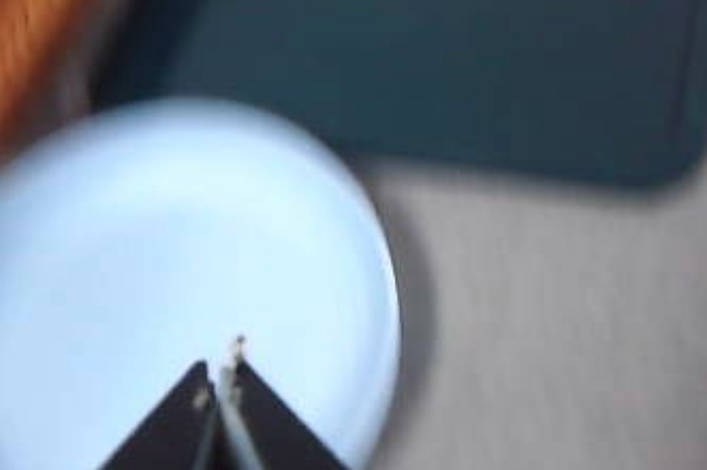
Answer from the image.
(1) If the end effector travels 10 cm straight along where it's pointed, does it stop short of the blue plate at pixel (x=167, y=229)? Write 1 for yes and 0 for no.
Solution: 1
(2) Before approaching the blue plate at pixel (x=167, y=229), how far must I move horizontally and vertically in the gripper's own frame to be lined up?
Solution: 0.022 m left, then 0.088 m down
